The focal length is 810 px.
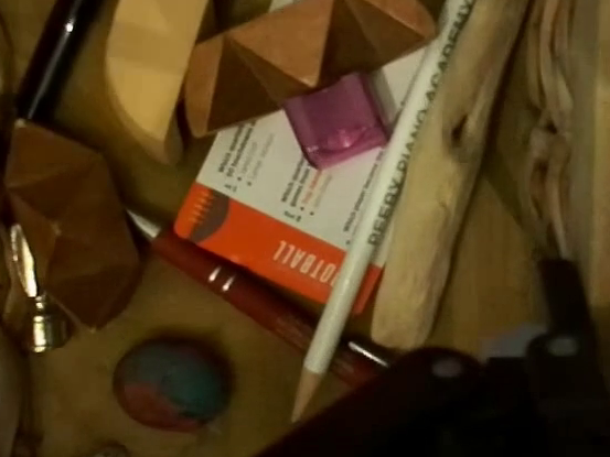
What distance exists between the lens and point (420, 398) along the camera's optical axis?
0.364ft

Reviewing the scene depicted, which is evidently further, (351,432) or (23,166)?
(23,166)

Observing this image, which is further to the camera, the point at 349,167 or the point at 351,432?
the point at 349,167

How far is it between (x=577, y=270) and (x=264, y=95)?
4.00 inches

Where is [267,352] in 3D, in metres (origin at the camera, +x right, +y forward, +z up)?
(-0.011, 0.248, -0.037)

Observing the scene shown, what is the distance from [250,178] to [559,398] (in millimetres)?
142

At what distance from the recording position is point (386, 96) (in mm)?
217

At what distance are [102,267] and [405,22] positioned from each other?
0.11m

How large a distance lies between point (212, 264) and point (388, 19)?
3.37 inches

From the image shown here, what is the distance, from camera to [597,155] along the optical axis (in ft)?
0.45

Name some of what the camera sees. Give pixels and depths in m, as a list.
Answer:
- driftwood stick (459, 149): 0.211 m
- white pencil (406, 142): 0.215 m
- painted stone (172, 382): 0.247 m

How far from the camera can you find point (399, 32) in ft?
0.68

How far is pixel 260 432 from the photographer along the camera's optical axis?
0.25 m

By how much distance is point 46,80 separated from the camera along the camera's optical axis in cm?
24.3

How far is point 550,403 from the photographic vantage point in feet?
0.34

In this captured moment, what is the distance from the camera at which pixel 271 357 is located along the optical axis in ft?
0.81

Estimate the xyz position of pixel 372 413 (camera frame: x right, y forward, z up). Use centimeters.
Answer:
(0.9, 10.9, -2.5)
